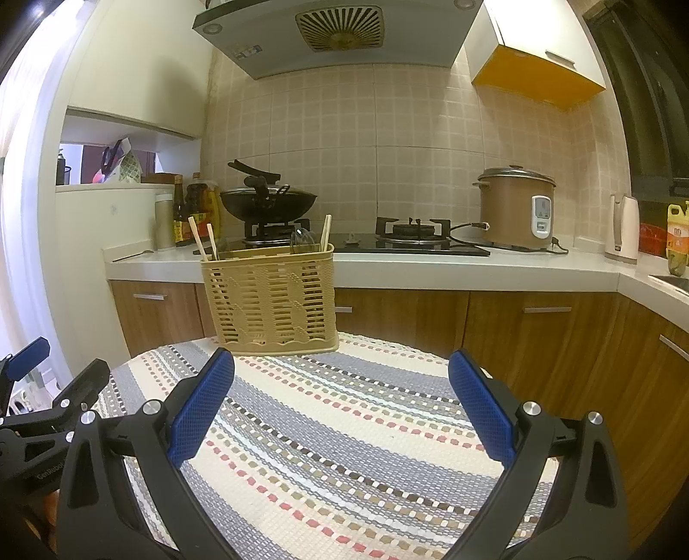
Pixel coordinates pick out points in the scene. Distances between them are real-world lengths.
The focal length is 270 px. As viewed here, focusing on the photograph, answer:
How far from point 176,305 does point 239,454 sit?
1.687ft

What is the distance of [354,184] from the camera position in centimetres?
100.7

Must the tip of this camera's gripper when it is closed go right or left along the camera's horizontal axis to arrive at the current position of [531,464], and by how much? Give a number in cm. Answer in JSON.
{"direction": "right", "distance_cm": 4.6}

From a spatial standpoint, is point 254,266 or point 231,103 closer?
point 254,266

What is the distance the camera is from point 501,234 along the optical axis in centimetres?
69.2

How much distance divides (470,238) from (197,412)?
3.214 ft

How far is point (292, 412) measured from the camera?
25.3 centimetres

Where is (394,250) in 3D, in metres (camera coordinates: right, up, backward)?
(0.109, 0.062, -0.551)

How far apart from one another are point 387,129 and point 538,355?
0.948 m

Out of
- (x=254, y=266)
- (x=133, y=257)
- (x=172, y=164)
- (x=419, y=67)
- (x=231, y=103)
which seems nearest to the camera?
(x=254, y=266)

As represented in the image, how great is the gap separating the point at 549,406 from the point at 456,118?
109.5 cm

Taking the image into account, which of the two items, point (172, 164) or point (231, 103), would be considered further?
point (172, 164)

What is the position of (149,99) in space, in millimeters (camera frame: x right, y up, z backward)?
(-738, 687, -620)

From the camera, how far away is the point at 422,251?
21.41 inches

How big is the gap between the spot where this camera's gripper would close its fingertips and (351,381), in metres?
0.194

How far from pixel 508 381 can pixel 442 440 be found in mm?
446

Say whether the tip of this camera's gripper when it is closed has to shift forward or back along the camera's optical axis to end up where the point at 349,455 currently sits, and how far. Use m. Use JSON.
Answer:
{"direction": "forward", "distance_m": 0.067}

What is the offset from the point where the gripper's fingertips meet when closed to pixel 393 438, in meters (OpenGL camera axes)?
(0.045, -0.111, -0.083)

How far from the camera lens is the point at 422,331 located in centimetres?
50.9

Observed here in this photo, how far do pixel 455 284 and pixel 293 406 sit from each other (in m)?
0.351

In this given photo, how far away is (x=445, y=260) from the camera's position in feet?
1.552

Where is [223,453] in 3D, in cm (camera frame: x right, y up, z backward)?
(-11.2, -16.2, -19.0)

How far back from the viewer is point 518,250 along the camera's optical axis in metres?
0.617

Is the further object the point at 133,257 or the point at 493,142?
the point at 493,142

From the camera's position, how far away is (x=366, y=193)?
3.315 ft

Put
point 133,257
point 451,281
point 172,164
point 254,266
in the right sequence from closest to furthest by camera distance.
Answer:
point 254,266
point 451,281
point 133,257
point 172,164

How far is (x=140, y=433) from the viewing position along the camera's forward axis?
0.160ft
